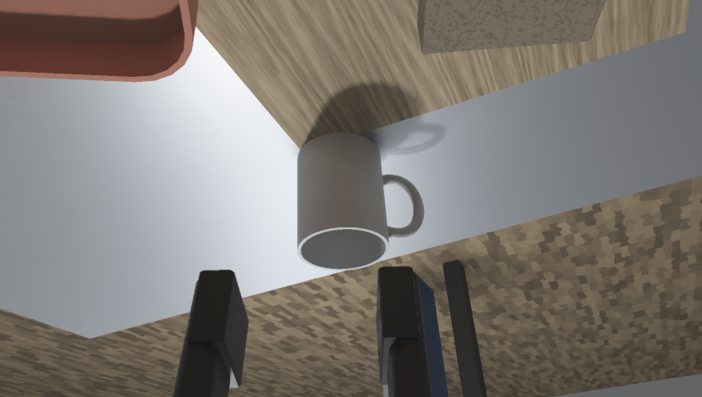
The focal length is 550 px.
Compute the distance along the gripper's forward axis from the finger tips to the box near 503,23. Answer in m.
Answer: 0.263 m
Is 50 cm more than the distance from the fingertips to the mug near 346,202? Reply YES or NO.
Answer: YES
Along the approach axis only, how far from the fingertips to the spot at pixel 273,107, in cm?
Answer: 30.8 cm
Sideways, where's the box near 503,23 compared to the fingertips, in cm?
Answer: 11.4 cm to the right
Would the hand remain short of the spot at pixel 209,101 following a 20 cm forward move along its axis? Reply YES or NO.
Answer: YES
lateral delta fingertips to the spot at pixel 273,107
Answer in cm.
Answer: 5.2 cm to the left
